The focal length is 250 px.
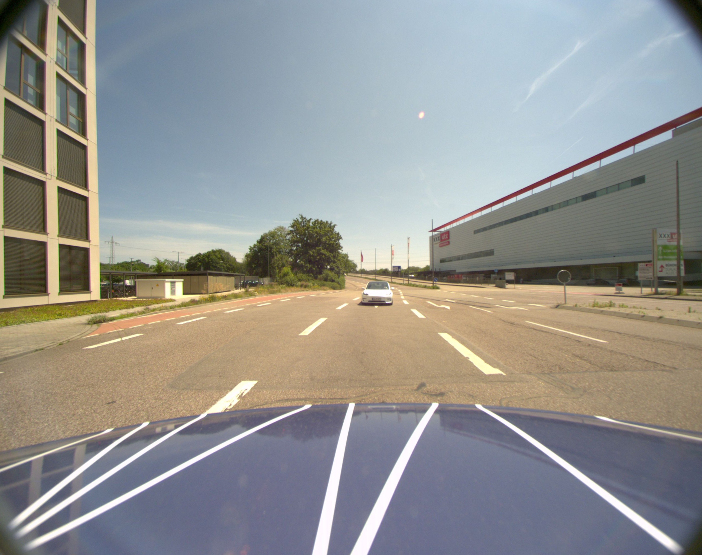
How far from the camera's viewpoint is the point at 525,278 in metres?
79.1

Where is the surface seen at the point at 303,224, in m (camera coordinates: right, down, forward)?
(-10.24, -11.58, 51.58)

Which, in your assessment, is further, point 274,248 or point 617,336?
point 274,248

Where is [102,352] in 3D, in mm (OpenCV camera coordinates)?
(-6290, 1813, 6213)

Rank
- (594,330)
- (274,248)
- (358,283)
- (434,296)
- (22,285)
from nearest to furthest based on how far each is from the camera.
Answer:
(594,330)
(22,285)
(434,296)
(274,248)
(358,283)

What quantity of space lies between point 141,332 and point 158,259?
47.4 m

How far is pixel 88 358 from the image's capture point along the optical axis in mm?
5781

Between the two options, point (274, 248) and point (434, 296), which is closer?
point (434, 296)

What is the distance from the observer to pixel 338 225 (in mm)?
51840

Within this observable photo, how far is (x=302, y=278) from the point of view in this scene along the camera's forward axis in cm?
4296

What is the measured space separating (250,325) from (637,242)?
250 ft

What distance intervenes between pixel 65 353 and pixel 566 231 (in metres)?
89.1

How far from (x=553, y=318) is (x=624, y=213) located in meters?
67.4

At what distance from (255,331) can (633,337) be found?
11.5 m

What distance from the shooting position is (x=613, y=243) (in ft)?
181

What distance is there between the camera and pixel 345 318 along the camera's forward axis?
417 inches

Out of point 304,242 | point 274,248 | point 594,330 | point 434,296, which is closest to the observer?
point 594,330

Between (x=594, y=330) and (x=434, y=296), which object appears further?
(x=434, y=296)

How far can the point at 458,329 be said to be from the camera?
8.61 metres

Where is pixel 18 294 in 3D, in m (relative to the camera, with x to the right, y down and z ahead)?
(-17.75, 0.78, 13.11)

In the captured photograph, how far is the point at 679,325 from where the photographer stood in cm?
803

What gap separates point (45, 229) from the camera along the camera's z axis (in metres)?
14.3

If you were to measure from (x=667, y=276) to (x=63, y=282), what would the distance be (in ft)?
154
